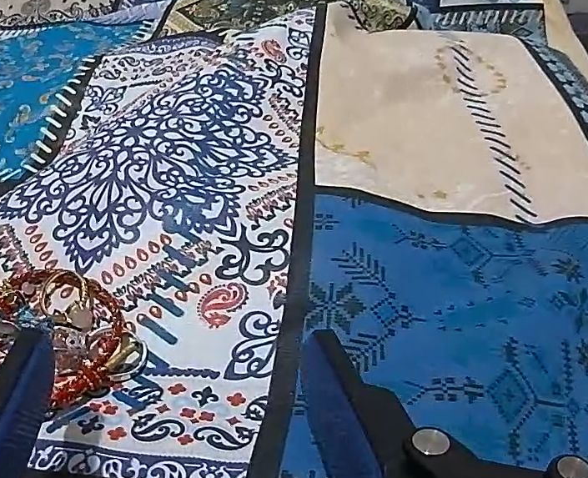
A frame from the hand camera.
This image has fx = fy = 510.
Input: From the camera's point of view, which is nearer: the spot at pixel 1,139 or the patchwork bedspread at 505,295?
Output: The patchwork bedspread at 505,295
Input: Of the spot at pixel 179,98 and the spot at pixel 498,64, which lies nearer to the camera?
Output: The spot at pixel 179,98
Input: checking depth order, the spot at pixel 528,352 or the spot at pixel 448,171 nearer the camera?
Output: The spot at pixel 528,352
